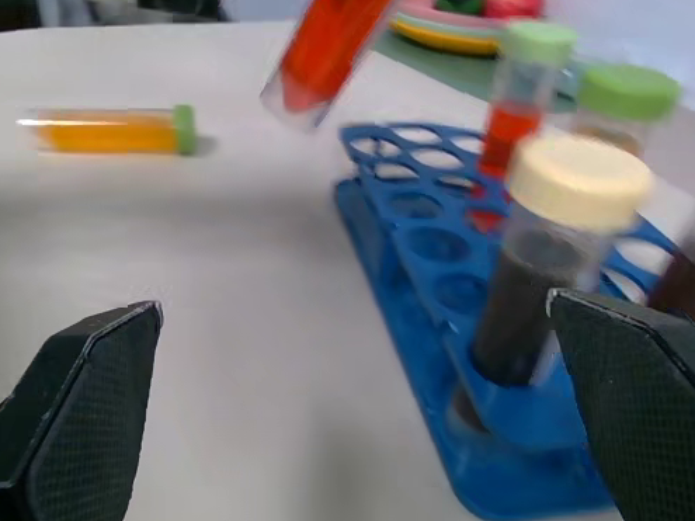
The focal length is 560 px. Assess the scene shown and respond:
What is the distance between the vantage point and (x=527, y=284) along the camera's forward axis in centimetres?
15.6

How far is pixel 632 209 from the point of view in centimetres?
13.6

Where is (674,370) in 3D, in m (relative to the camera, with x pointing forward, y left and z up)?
(0.071, -0.040, -0.014)

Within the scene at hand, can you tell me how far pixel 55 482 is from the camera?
5.7 centimetres

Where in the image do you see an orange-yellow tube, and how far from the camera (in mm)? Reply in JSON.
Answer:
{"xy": [108, 132], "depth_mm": 379}

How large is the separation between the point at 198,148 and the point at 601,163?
31.2 cm

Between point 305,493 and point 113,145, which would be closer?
point 305,493

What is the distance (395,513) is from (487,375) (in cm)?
5.4

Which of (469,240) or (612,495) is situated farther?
(469,240)

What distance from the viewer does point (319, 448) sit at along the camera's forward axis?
193 millimetres

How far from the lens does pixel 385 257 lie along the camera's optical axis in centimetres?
26.1

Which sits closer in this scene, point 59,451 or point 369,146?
point 59,451

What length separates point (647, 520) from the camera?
0.245 ft

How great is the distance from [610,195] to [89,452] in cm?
12.3

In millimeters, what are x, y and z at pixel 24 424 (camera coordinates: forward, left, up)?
(57, 35, -18)

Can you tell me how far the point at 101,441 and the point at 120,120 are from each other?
1.174 feet

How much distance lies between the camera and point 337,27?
0.216m

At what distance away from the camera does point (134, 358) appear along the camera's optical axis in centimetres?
8.3
